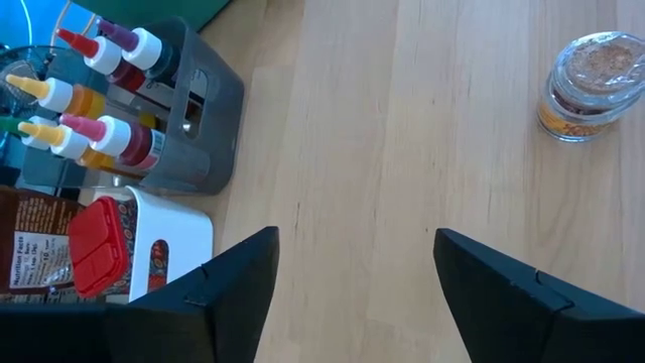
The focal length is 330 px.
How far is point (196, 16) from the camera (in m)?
0.348
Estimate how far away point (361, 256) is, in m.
0.238
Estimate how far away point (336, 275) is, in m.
0.243
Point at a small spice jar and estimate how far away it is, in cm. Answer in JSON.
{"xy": [597, 82], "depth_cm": 15.3}
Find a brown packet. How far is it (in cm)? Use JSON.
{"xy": [36, 213], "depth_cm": 24.9}
